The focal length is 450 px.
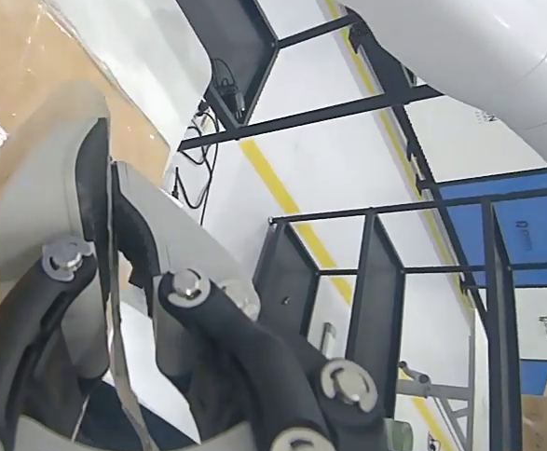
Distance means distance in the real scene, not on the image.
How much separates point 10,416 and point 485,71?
38.3 centimetres

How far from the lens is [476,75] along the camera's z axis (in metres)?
0.366

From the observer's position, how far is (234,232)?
166.3cm

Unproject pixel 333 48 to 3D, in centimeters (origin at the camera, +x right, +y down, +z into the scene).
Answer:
(36.4, -104.6, 273.9)

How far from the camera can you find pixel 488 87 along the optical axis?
0.375 m

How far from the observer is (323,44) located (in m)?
2.627

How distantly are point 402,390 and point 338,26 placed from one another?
134.4 centimetres

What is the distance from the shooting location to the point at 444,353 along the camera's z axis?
3.836 meters

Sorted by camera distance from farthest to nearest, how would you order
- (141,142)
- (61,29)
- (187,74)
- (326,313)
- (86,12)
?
(326,313), (187,74), (86,12), (141,142), (61,29)

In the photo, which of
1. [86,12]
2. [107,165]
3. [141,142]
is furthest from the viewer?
[86,12]

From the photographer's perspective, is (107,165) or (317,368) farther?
(107,165)

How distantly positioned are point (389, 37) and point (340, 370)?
336 millimetres

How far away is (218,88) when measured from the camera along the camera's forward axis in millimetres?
932

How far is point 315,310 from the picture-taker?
2.123 m

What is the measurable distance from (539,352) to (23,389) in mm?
5756

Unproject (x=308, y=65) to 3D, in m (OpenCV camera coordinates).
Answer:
(0.197, -0.842, 2.421)

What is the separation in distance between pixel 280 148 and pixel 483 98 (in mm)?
1692

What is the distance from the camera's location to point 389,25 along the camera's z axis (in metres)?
0.352

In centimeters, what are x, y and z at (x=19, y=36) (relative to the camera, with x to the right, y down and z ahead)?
(-8.8, -6.7, 13.5)

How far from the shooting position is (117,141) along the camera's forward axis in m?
0.185

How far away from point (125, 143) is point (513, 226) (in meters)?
4.318

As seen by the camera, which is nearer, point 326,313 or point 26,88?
point 26,88
